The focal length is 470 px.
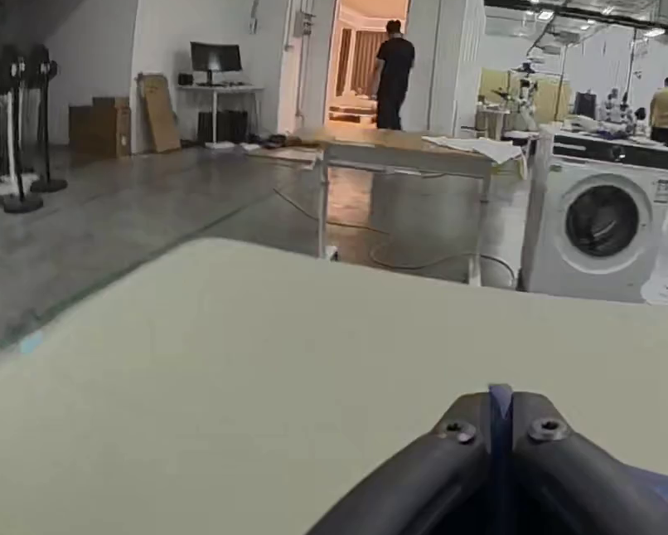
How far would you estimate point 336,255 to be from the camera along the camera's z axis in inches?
104.18

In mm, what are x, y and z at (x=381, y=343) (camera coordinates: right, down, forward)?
(73, 124, 765)

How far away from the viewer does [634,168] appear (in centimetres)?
168.3

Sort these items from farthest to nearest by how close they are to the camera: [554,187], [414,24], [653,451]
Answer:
[414,24] → [554,187] → [653,451]

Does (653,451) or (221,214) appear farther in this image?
(221,214)

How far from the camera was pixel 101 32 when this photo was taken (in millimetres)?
4767

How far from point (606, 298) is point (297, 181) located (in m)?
3.120

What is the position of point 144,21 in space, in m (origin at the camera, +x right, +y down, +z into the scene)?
(-2.350, -2.575, 4.719)

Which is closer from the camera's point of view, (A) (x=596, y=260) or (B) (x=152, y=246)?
(A) (x=596, y=260)

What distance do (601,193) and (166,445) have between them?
196.6 centimetres

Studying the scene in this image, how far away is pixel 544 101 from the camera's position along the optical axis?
6953 millimetres

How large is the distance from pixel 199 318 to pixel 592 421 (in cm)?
64.3

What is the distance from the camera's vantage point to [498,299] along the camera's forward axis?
0.920 m

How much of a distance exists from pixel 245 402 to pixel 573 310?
0.648m

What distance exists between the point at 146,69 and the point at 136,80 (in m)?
0.206

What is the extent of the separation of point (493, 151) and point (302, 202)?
2.149m

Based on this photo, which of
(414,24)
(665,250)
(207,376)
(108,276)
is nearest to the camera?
(207,376)

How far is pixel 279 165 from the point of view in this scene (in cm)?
511.6

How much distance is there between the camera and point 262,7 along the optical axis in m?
6.052

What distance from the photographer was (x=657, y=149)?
1.635 m

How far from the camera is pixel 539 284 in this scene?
2.020 meters

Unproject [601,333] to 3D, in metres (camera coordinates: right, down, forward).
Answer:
(0.484, 0.137, 0.771)

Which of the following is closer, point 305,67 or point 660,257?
point 660,257
